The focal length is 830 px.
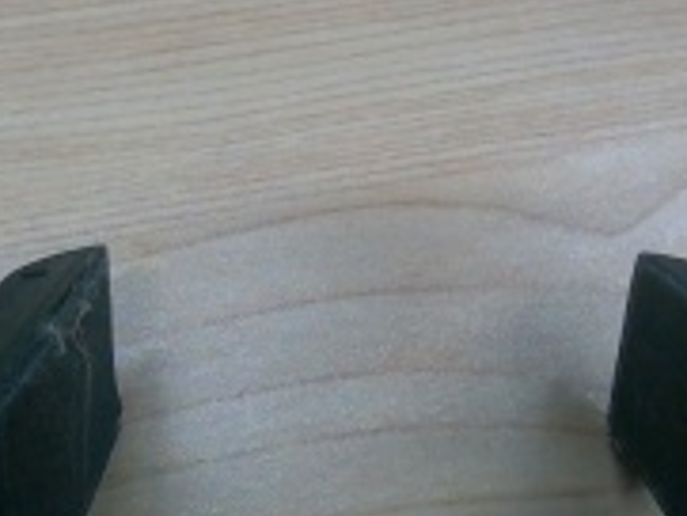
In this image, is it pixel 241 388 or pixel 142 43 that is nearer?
pixel 241 388

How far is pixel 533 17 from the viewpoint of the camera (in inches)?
5.64

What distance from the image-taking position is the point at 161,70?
0.13 metres

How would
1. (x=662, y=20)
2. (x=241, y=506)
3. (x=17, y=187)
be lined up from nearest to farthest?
1. (x=241, y=506)
2. (x=17, y=187)
3. (x=662, y=20)

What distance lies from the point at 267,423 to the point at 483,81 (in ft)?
0.22

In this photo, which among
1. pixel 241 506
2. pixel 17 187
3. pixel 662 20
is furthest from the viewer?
pixel 662 20

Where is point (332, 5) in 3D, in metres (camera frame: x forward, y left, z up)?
(0.142, 0.002, 0.043)

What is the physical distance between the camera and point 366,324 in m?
0.11

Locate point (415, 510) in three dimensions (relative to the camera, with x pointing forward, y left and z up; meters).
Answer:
(0.100, -0.009, -0.031)

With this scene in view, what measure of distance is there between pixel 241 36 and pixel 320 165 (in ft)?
0.10

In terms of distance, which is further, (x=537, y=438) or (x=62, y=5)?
(x=62, y=5)

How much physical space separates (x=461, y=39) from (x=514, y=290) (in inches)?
1.86

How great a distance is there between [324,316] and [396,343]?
0.01 m

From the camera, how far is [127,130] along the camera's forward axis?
127mm

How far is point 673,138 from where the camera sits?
5.17 inches

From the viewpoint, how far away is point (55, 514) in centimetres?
7.4

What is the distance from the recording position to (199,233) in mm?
118

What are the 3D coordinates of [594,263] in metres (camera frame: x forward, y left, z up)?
(0.119, -0.035, -0.001)

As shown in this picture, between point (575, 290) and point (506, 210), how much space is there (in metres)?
0.01

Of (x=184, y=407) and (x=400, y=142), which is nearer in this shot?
(x=184, y=407)

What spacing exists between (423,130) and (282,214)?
27mm

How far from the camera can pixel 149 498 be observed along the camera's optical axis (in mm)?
99

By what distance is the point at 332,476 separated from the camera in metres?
0.10
